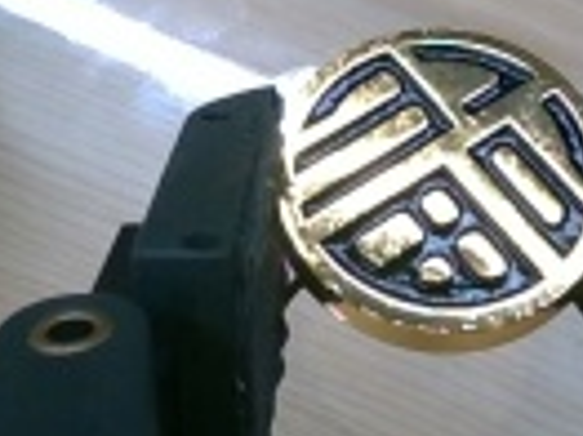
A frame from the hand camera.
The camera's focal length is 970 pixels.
[request] Compare the depth of point [340, 255] and point [349, 37]. Which is farther?
[reply] I think point [349, 37].
[request] Compare the depth of point [295, 2] and the knob at [442, 189]. Which is farther?
[reply] I think point [295, 2].
[request] Compare the depth of point [331, 353] and point [389, 242]. Which is farther?
[reply] I think point [331, 353].
[request] Compare the depth of point [402, 358] and point [487, 295]. Which is farther?
[reply] I think point [402, 358].
[request] Can you measure point [331, 353] to the knob at [442, 189]? Roughly is fine.
[reply] Looks like 128 millimeters.
